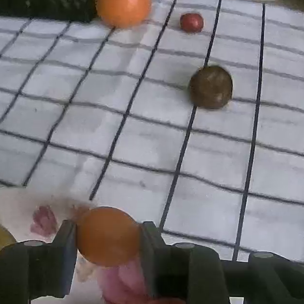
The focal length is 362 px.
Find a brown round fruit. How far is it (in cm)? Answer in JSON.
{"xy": [210, 87], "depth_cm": 24.7}
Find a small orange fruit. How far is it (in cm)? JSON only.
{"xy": [108, 236], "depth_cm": 13.6}
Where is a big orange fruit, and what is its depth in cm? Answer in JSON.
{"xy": [124, 0], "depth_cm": 29.8}
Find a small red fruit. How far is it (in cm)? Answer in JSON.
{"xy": [191, 22], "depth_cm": 30.6}
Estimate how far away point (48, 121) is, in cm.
26.5
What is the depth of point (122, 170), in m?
0.23
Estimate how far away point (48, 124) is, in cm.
26.3
